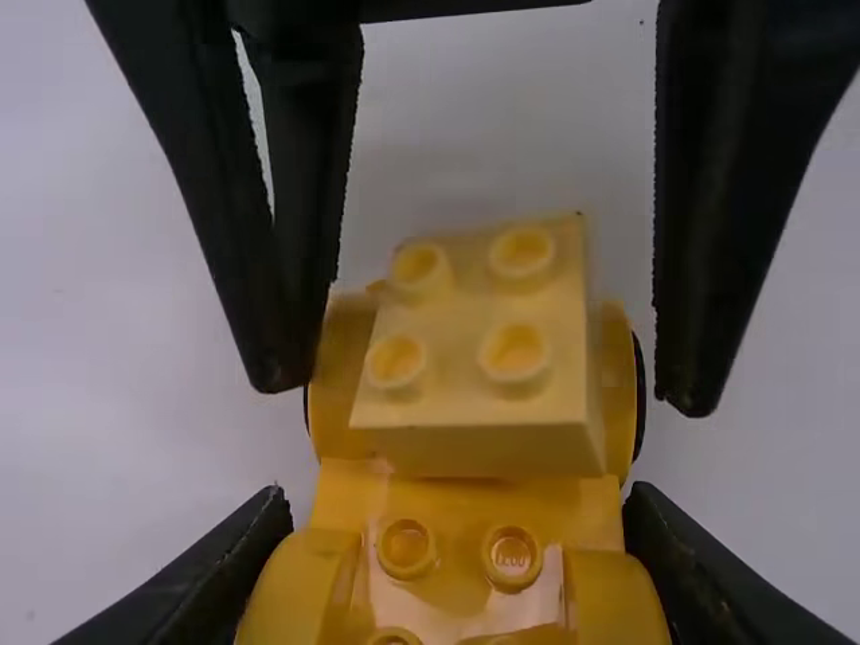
Question: Would the jaws have to travel up or down in the wrist-cam image to be aimed directly at the pale yellow plastic block?
Answer: up

